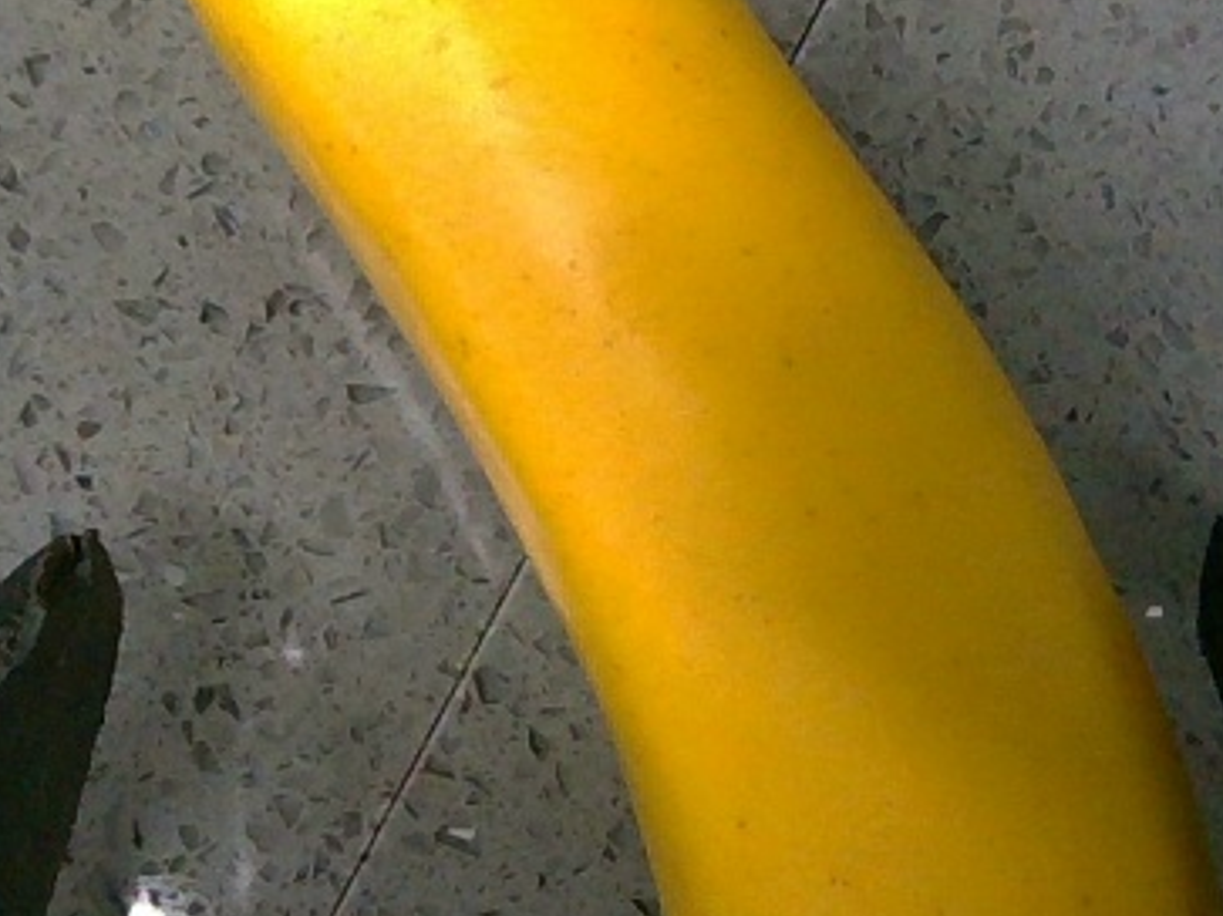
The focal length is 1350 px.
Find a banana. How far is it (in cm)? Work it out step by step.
Pixel: (678, 382)
Opposite edges: (463, 427), (898, 219)
Apparent size = sqrt((898 - 463)^2 + (427 - 219)^2) = 482 px
Real size ≈ 3.2 cm
Depth = focal length * real size / apparent size = 1350 * 3.2 / 482 = 9.0 cm
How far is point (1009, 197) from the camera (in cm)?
12.8
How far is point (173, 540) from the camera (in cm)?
11.3
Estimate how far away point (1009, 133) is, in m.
0.130
